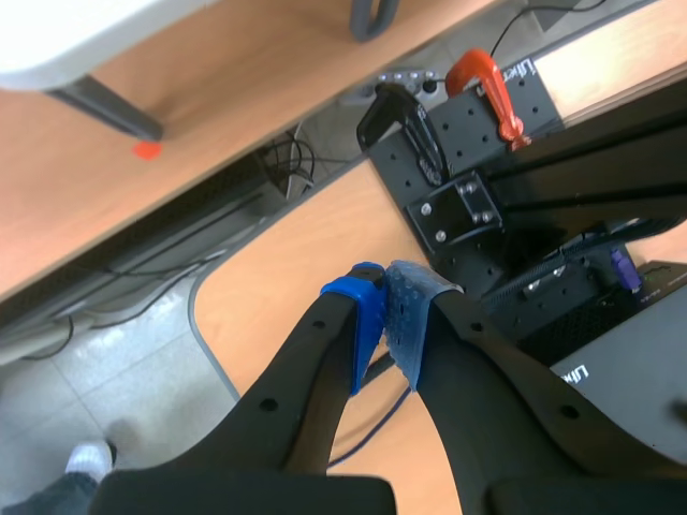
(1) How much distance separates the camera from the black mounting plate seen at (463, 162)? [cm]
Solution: 41.7 cm
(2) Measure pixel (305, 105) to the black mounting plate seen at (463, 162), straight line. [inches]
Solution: 6.7 in
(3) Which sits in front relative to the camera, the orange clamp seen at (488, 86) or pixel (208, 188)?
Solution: The orange clamp seen at (488, 86)
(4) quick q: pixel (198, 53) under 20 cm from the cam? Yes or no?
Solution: No
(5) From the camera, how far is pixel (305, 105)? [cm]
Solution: 43.0 cm
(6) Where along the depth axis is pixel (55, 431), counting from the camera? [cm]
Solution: 113.0 cm
